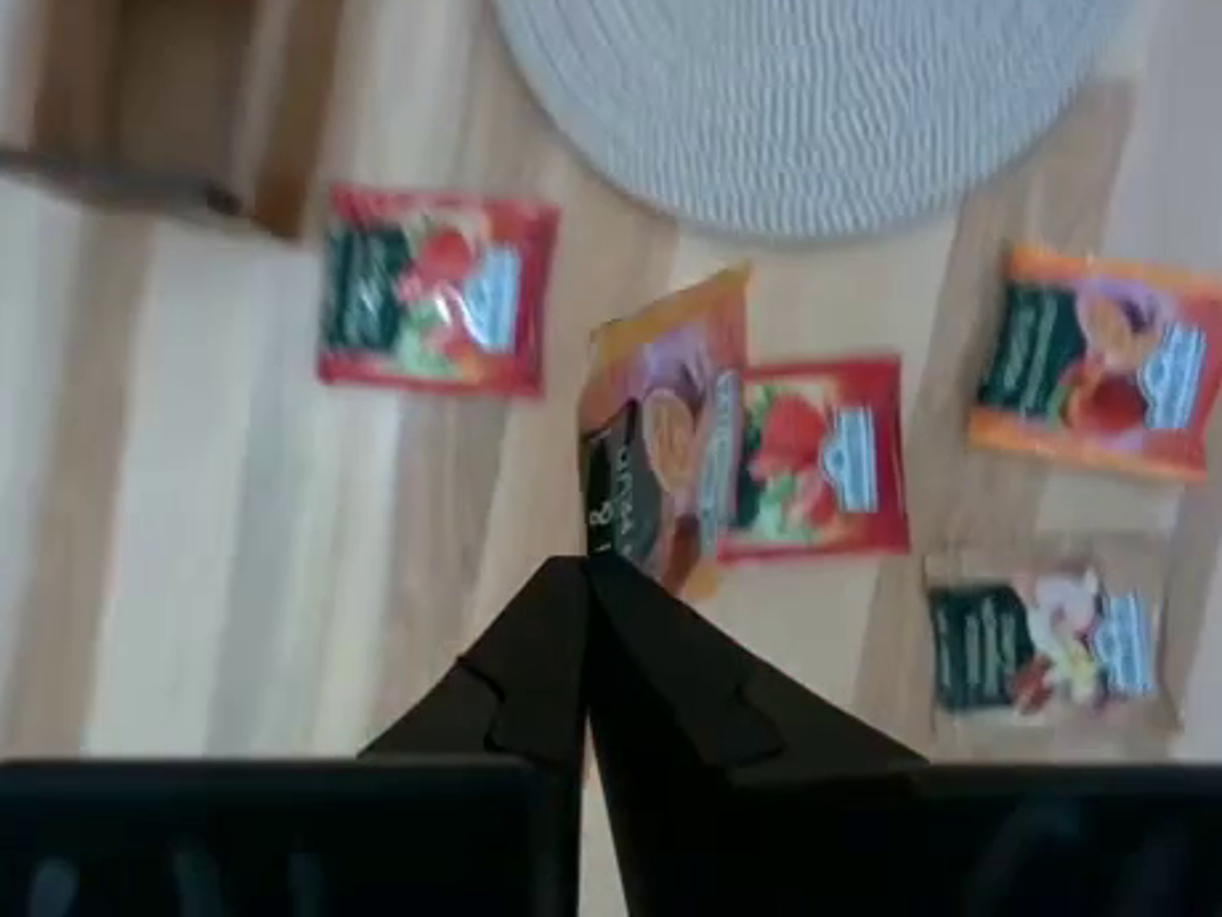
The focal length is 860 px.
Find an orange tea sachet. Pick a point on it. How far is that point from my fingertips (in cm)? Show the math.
Where the fingertips would meet: at (590, 601), depth ≈ 11.0 cm
Orange tea sachet: at (1117, 346), depth ≈ 27.2 cm
Ahead = object depth - fingertip depth = 27.2 - 11.0 = 16.2 cm
Right of the fingertips ≈ 18.4 cm
Down from the fingertips ≈ -5.2 cm
Distance = sqrt(ahead^2 + right^2 + down^2) = sqrt(16.2^2 + 18.4^2 + (-5.2)^2) = 25.1 cm
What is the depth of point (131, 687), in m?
0.307
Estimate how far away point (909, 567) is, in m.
0.283
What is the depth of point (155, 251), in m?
0.294
